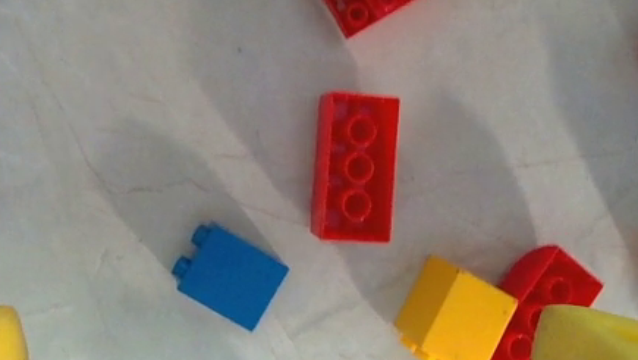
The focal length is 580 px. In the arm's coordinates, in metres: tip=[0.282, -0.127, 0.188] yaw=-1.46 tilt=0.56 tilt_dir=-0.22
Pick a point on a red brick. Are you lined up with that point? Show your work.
Red brick: at (357, 165)
Spot straight below the gripper: (202, 228)
Error right in the picture ≈ 0.066 m
Error up in the picture ≈ 0.027 m
Picture right, in the arm's axes = (cos(yaw), sin(yaw)) = (cos(-1.46), sin(-1.46)) = (0.111, -0.994)
Picture up, in the arm's axes = (-sin(yaw), cos(yaw)) = (0.994, 0.111)
Move = error right × picture right + error up × picture up = 0.066 × (0.111, -0.994) + 0.027 × (0.994, 0.111) = (0.034, -0.063) m
Target = tip + move = (0.282, -0.127) + (0.034, -0.063) = (0.316, -0.190) m
Length of the move = √(0.034² + (-0.063)²) = 0.072 m
Lined up (within 0.02 m)? 0.072 ≥ 0.02, so no
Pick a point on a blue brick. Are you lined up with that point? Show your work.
Blue brick: at (232, 275)
Spot straight below the gripper: (202, 228)
Error right in the picture ≈ 0.012 m
Error up in the picture ≈ -0.019 m
Picture right, in the arm's axes = (cos(yaw), sin(yaw)) = (cos(-1.46), sin(-1.46)) = (0.111, -0.994)
Picture up, in the arm's axes = (-sin(yaw), cos(yaw)) = (0.994, 0.111)
Move = error right × picture right + error up × picture up = 0.012 × (0.111, -0.994) + (-0.019) × (0.994, 0.111) = (-0.018, -0.014) m
Target = tip + move = (0.282, -0.127) + (-0.018, -0.014) = (0.264, -0.141) m
Length of the move = √((-0.018)² + (-0.014)²) = 0.023 m
Lined up (within 0.02 m)? 0.023 ≥ 0.02, so no
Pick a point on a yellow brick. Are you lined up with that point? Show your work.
Yellow brick: at (455, 316)
Spot straight below the gripper: (202, 228)
Error right in the picture ≈ 0.106 m
Error up in the picture ≈ -0.038 m
Picture right, in the arm's axes = (cos(yaw), sin(yaw)) = (cos(-1.46), sin(-1.46)) = (0.111, -0.994)
Picture up, in the arm's axes = (-sin(yaw), cos(yaw)) = (0.994, 0.111)
Move = error right × picture right + error up × picture up = 0.106 × (0.111, -0.994) + (-0.038) × (0.994, 0.111) = (-0.026, -0.110) m
Target = tip + move = (0.282, -0.127) + (-0.026, -0.110) = (0.256, -0.237) m
Length of the move = √((-0.026)² + (-0.110)²) = 0.113 m
Lined up (within 0.02 m)? 0.113 ≥ 0.02, so no
